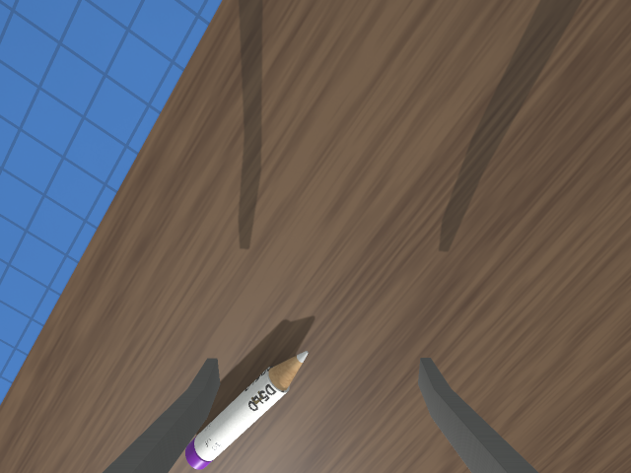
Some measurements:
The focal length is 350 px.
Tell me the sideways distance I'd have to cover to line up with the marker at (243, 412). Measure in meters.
Left: 0.037 m.
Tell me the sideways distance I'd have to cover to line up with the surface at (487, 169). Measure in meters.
Right: 0.074 m.
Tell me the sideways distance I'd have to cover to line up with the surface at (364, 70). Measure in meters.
Right: 0.018 m.
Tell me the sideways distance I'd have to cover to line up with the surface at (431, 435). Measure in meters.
Right: 0.061 m.
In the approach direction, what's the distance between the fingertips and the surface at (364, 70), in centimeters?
Approximately 3.2 cm.
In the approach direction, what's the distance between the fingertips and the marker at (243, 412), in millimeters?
Approximately 12 mm.
